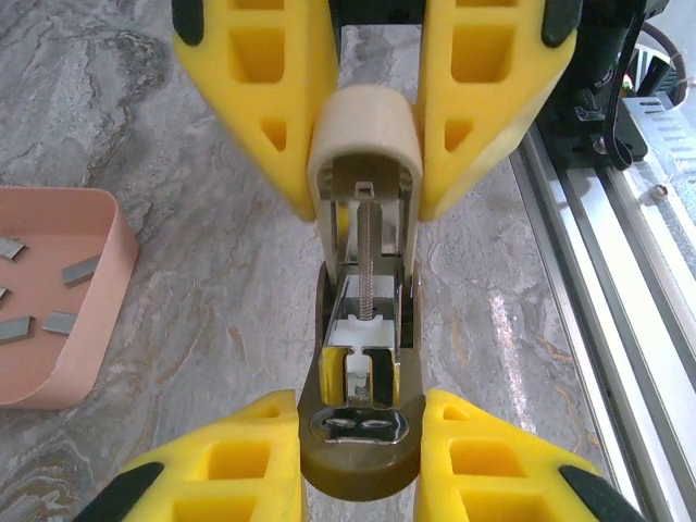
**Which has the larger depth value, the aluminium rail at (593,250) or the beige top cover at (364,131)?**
the aluminium rail

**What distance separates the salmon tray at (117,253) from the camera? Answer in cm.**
25.6 cm

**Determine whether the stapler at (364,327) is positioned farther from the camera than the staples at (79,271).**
nope

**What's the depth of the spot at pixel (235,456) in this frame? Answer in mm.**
66 mm

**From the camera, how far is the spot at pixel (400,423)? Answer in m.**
0.076 m

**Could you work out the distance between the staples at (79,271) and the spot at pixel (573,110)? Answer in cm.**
37.3 cm

